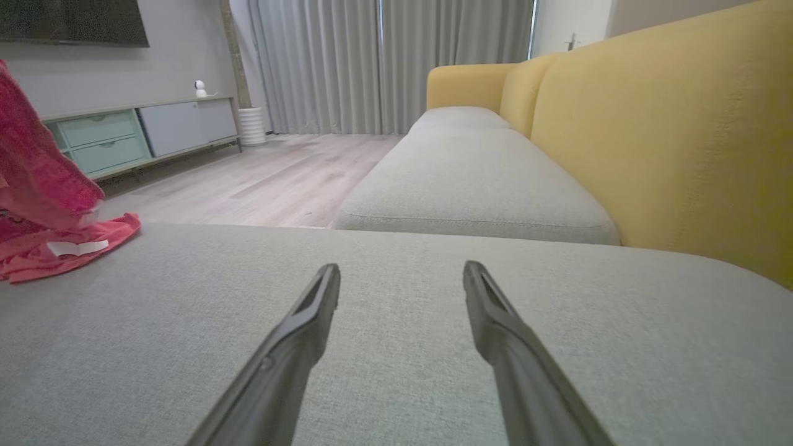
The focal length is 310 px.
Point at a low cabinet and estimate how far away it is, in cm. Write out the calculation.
Position in the image: (136, 129)
Endpoints: (137, 105), (145, 165)
Apparent span = sqrt((145 - 137)^2 + (165 - 105)^2) = 61 px
Actual span: about 37.6 cm
Depth = focal length * actual span / apparent span = 310 * 37.6 / 61 = 191.1 cm
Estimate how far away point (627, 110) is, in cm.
59.3
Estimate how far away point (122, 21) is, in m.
1.973
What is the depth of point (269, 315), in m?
0.264
